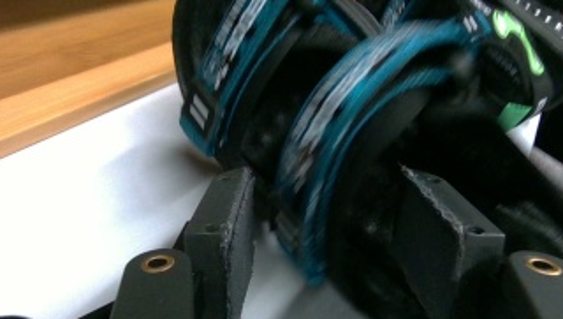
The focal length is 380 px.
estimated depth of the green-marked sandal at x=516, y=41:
26.0 cm
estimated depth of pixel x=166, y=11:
25.5 cm
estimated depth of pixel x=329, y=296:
15.7 cm
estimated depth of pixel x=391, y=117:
11.1 cm
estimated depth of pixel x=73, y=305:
12.6 cm
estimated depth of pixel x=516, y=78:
26.4 cm
